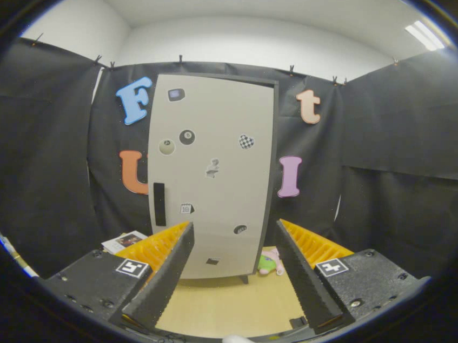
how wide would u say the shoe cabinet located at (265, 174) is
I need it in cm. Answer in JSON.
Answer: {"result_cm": 37.4}
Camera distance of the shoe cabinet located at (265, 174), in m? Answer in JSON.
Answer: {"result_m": 0.534}
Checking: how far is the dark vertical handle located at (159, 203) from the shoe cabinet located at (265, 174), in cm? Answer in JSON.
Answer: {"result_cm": 33.7}
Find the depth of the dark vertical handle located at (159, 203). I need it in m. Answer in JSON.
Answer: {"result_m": 0.483}
